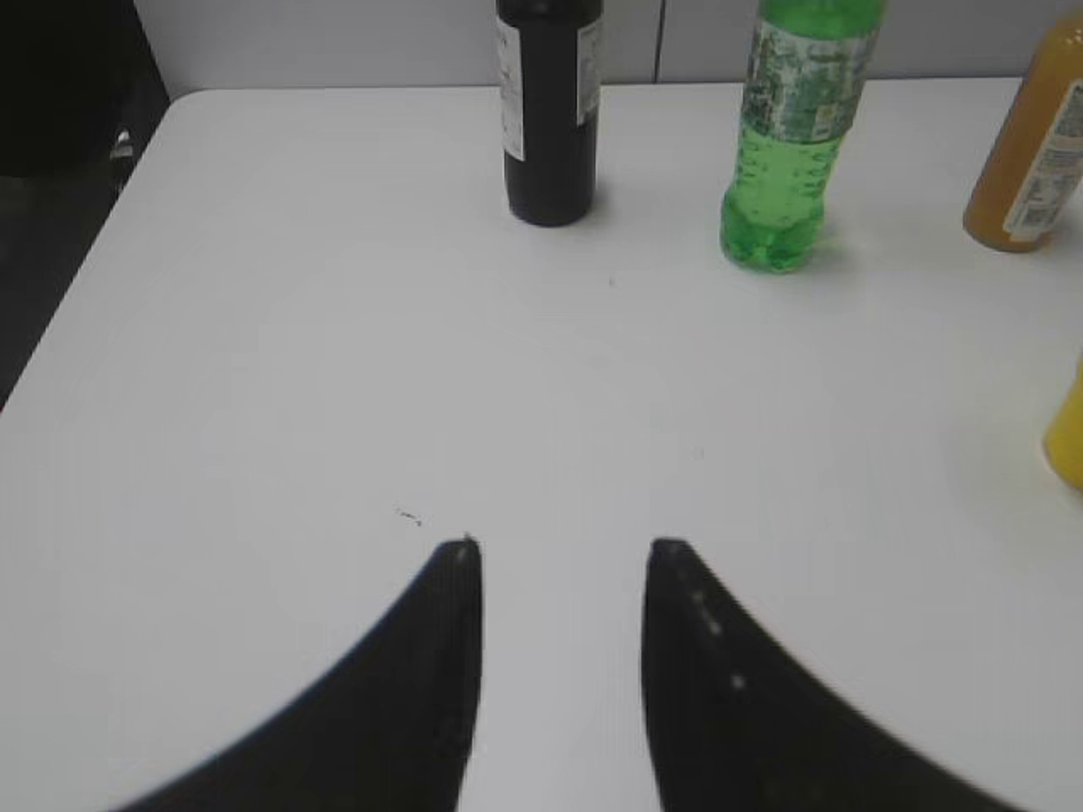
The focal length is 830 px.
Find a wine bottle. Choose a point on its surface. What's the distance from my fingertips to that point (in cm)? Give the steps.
Where the fingertips would meet: pixel (562, 606), depth ≈ 12.0 cm
Wine bottle: pixel (547, 38), depth ≈ 44.7 cm
Forward = object depth - fingertip depth = 44.7 - 12.0 = 32.7 cm
Right of the fingertips ≈ -0.2 cm
Down from the fingertips ≈ -21.7 cm
Distance = √(forward² + right² + down²) = √(32.7² + (-0.2)² + (-21.7)²) = 39.2 cm
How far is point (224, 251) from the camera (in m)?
0.501
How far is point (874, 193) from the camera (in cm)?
55.8
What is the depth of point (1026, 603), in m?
0.355
